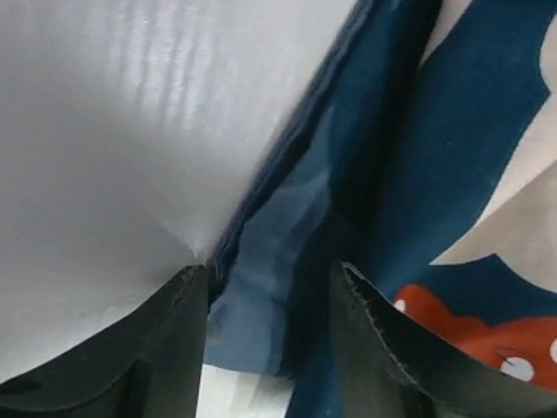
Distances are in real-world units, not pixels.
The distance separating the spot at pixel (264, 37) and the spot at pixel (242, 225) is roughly 0.047 meters.
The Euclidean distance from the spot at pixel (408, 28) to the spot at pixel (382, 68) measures 0.012 meters.
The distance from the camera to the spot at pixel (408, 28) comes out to 0.143 meters.
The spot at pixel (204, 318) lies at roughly 0.138 meters from the camera.
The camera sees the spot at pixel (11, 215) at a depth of 0.110 meters.
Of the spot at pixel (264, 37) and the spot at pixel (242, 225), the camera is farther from the spot at pixel (242, 225).
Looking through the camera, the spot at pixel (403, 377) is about 0.078 meters away.
